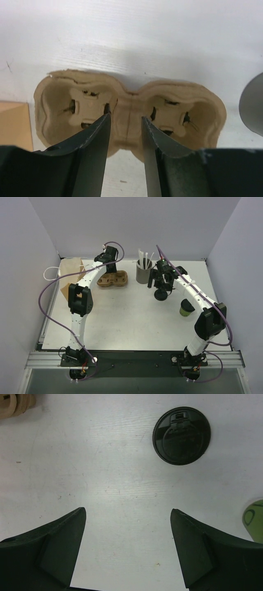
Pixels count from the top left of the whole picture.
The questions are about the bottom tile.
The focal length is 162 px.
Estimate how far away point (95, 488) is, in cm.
32.7
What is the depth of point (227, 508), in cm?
29.2
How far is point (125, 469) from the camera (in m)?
0.30
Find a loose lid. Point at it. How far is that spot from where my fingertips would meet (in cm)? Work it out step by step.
Where the fingertips would meet: pixel (127, 512), depth ≈ 14.9 cm
Loose lid: pixel (182, 436), depth ≈ 24.8 cm
Forward = object depth − fingertip depth = 24.8 − 14.9 = 9.9 cm
Right of the fingertips ≈ 8.2 cm
Down from the fingertips ≈ -10.4 cm
Total distance = √(forward² + right² + down²) = √(9.9² + 8.2² + (-10.4)²) = 16.5 cm
